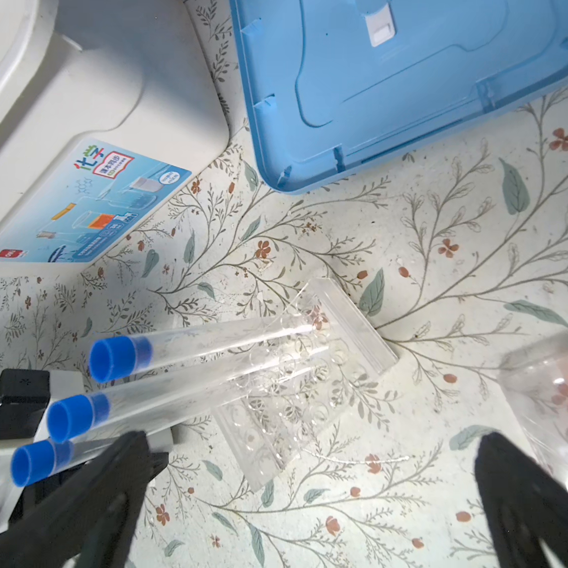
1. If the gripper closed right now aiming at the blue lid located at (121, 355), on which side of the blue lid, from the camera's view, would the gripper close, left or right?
right
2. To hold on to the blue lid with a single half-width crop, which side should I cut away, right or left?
right
